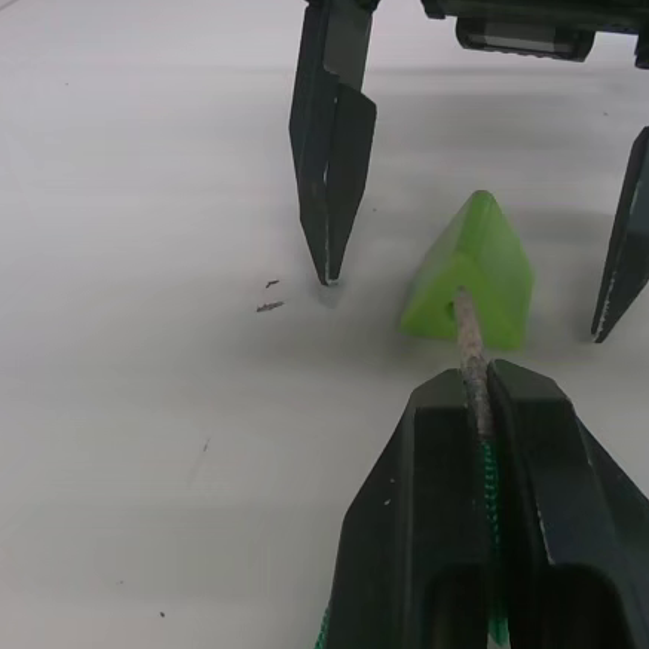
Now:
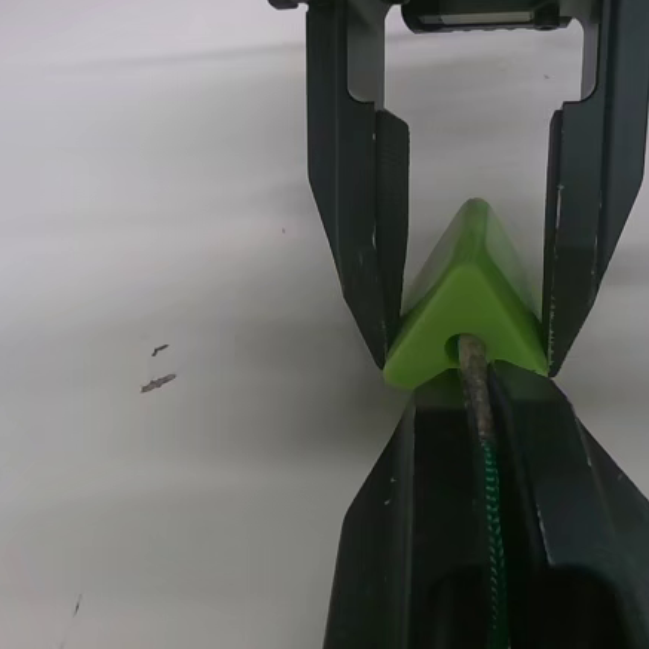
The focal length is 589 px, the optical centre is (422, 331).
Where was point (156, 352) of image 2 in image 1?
[269, 285]
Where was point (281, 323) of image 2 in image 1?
[369, 274]
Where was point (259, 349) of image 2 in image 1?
[351, 291]
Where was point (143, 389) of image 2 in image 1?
[258, 309]
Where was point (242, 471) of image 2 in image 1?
[334, 372]
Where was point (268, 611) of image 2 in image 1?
[349, 464]
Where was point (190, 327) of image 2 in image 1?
[297, 270]
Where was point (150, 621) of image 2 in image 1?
[261, 461]
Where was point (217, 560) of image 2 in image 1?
[312, 428]
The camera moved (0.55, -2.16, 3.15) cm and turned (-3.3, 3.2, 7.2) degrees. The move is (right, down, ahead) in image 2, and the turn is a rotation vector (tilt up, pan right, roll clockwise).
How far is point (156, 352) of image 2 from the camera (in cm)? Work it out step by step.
Same point in image 1: (269, 285)
Lens distortion: small
Without the rotation = (269, 285) rotated by (3.3, -3.2, -7.2) degrees = (226, 272)
Disparity in y = 272 − 352 = -80 px
Pixels from centre = 272 − 331 = -59 px
Depth = (focal length × move down − pixels from centre × move ahead) ÷ disparity = (589 × (-2.16) − (-59) × 3.15) ÷ (-80) = (-1272.24 − (-185.85)) ÷ (-80) = -1086.39 ÷ (-80) = 13.6 cm
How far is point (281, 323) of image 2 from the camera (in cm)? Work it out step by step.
Same point in image 1: (369, 274)
Lens distortion: small
Without the rotation = (369, 274) rotated by (3.3, -3.2, -7.2) degrees = (326, 248)
Disparity in y = 248 − 323 = -75 px
Pixels from centre = 248 − 331 = -83 px
Depth = (focal length × move down − pixels from centre × move ahead) ÷ disparity = (589 × (-2.16) − (-83) × 3.15) ÷ (-75) = (-1272.24 − (-261.45)) ÷ (-75) = -1010.79 ÷ (-75) = 13.5 cm
